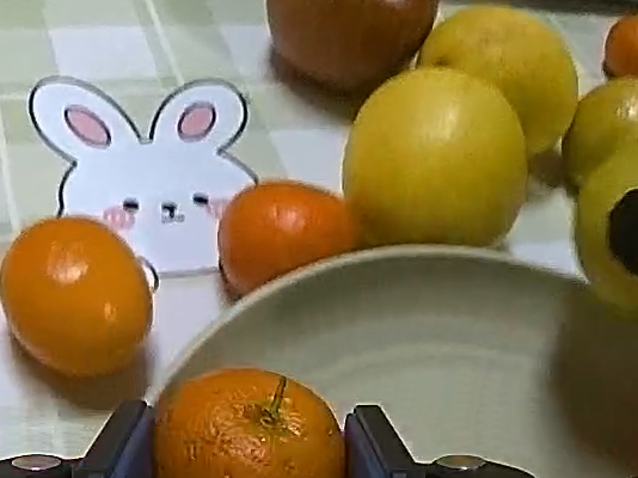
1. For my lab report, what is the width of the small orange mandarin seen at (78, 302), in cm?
A grasp on the small orange mandarin seen at (78, 302) requires a jaw opening of about 3.4 cm.
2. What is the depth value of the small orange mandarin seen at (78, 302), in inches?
The camera is separated from the small orange mandarin seen at (78, 302) by 7.8 in.
